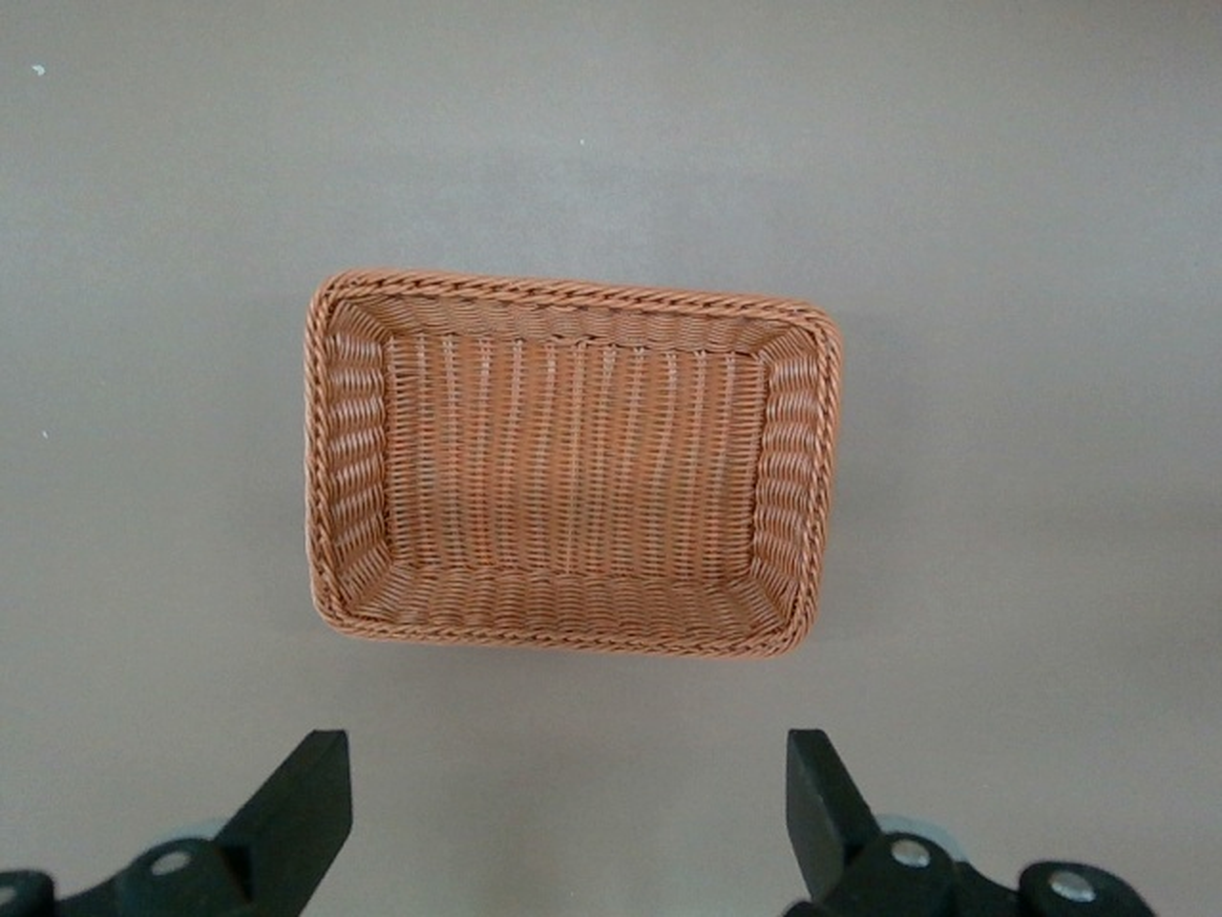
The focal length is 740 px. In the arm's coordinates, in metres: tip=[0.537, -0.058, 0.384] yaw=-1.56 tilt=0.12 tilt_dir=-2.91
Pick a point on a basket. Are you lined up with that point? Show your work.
Basket: pixel (554, 463)
Spot straight below the gripper: (588, 445)
Error right in the image: about -0.024 m
Error up in the image: about -0.012 m
Image right, in the arm's axes = (cos(yaw), sin(yaw)) = (cos(-1.56), sin(-1.56)) = (0.011, -1.000)
Image up, in the arm's axes = (-sin(yaw), cos(yaw)) = (1.000, 0.011)
Move = error right * image right + error up * image up = -0.024 * (0.011, -1.000) + (-0.012) * (1.000, 0.011) = (-0.012, 0.024) m
Target = tip + move = (0.537, -0.058) + (-0.012, 0.024) = (0.525, -0.034) m
Distance to move = sqrt((-0.012)^2 + 0.024^2) = 0.027 m
Lined up (within 0.02 m)? 0.027 >= 0.02, so no
